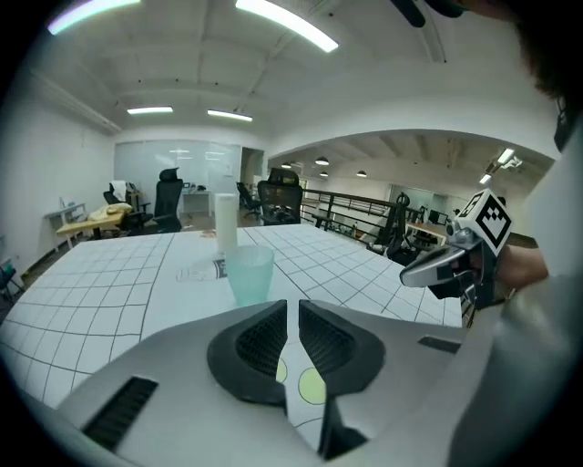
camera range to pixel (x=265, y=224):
103.1 centimeters
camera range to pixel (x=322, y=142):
296.8 centimeters
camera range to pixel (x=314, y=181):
614.4 centimeters
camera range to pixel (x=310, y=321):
8.8 centimeters
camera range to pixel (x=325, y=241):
60.2 centimeters
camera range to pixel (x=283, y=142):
411.7 centimeters
